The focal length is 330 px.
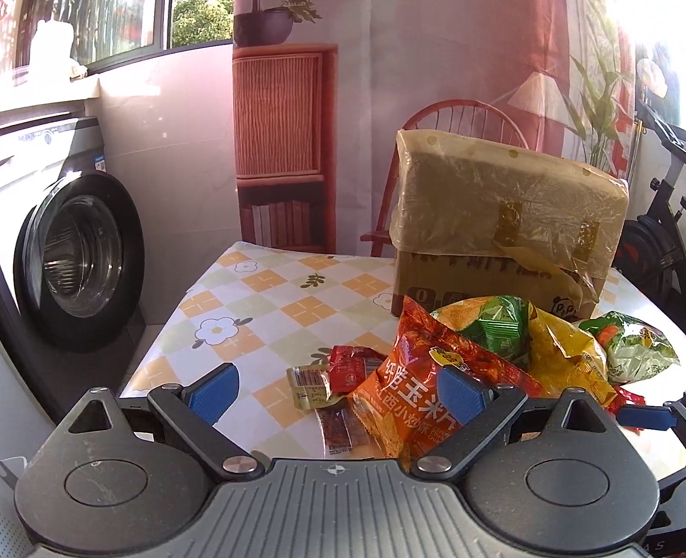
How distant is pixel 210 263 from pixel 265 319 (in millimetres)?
755

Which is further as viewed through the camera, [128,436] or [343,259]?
[343,259]

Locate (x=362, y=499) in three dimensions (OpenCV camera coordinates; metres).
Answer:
(0.004, 0.040, 0.050)

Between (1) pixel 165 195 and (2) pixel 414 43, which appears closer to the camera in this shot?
(2) pixel 414 43

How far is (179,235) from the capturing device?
1006mm

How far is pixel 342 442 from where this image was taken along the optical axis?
25.9 centimetres

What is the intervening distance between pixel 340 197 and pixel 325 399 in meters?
0.50

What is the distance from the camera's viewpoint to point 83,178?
23.33 inches

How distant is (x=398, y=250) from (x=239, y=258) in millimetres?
314

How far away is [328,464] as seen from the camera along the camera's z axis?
6.0 cm

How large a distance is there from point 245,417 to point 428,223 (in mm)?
273

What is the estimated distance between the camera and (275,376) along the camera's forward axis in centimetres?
32.5

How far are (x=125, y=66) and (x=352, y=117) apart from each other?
0.78m

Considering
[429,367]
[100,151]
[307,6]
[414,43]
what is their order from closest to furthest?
[429,367] → [307,6] → [414,43] → [100,151]

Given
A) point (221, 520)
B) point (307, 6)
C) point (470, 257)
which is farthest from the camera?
point (307, 6)

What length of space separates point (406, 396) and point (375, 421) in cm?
3.9

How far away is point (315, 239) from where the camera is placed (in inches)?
28.94

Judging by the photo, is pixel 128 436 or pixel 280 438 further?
pixel 280 438

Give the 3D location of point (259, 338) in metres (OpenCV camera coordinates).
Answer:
(-0.099, 0.070, 0.378)

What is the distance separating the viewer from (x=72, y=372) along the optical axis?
1.965 feet

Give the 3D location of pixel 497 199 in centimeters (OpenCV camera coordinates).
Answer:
(16.5, -8.5, 31.8)

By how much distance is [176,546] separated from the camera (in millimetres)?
34

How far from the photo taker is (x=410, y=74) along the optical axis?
59.5cm
